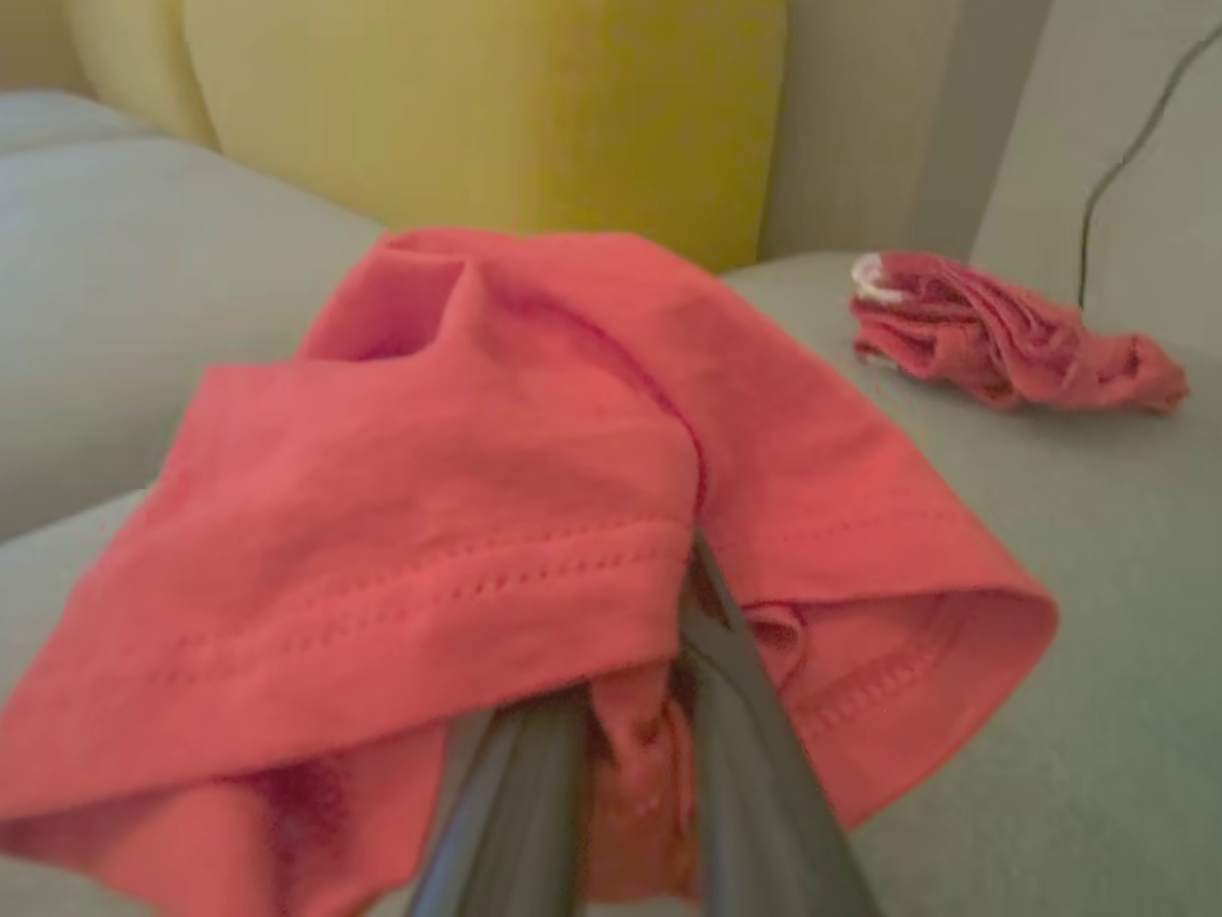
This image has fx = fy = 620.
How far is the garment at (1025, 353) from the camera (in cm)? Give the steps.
Real span ≈ 20.1 cm
Edges: (857, 290), (1174, 409)
Span in the image = sqrt((1174 - 857)^2 + (409 - 290)^2) = 339 px
Depth = focal length * real span / span in the image = 620 * 20.1 / 339 = 36.8 cm
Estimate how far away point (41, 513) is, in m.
0.391
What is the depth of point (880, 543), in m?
0.093
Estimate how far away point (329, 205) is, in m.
0.798
